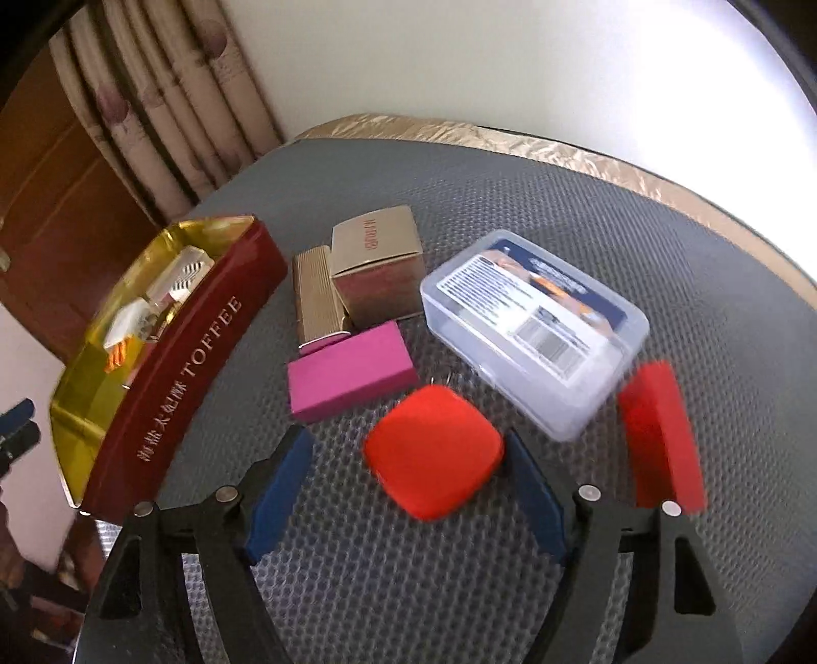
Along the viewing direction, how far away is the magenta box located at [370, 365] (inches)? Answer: Roughly 5.8in.
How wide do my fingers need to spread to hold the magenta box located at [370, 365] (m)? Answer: Roughly 0.033m.
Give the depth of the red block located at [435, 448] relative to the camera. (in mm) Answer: Roughly 113mm.
